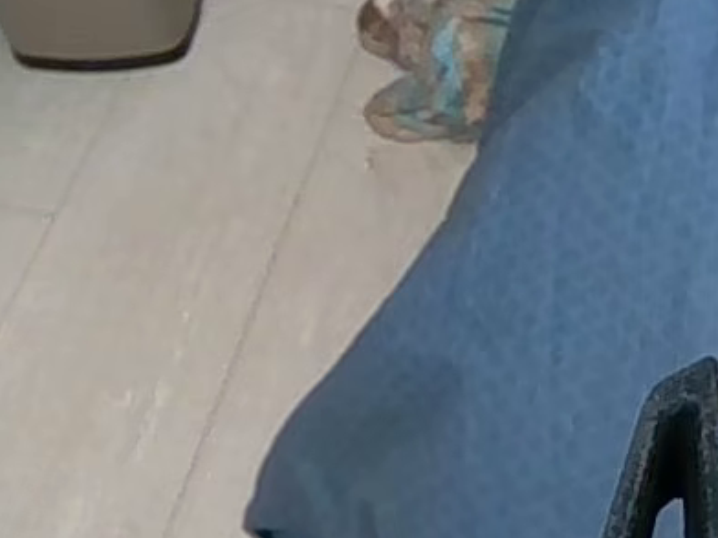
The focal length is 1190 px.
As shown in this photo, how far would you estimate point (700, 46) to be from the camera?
347mm

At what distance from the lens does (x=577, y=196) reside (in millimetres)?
342

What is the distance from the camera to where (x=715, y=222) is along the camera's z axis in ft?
1.064

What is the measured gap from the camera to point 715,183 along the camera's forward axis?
32.8cm
